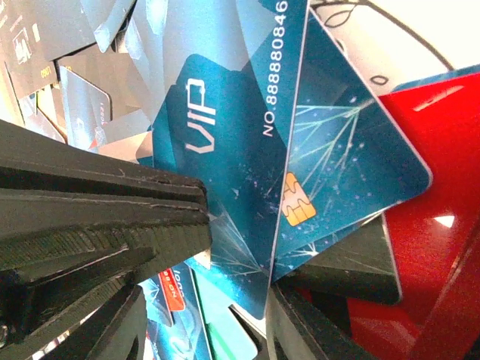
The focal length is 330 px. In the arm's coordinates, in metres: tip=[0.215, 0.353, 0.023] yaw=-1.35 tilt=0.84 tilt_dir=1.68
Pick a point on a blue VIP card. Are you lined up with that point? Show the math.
Blue VIP card: at (179, 340)
Going straight down, the gripper lands at: (227, 289)
Gap right in the image ≈ -0.035 m
Gap up in the image ≈ -0.052 m
Image right, in the arm's axes = (cos(yaw), sin(yaw)) = (cos(-1.35), sin(-1.35)) = (0.219, -0.976)
Image up, in the arm's axes = (-sin(yaw), cos(yaw)) = (0.976, 0.219)
Move = gap right * image right + gap up * image up = -0.035 * (0.219, -0.976) + (-0.052) * (0.976, 0.219) = (-0.058, 0.023) m
New position = tip + move = (0.215, 0.353) + (-0.058, 0.023) = (0.157, 0.376) m
Length of the move = sqrt((-0.058)^2 + 0.023^2) = 0.062 m
Lined up (within 0.02 m)? 0.062 >= 0.02, so no
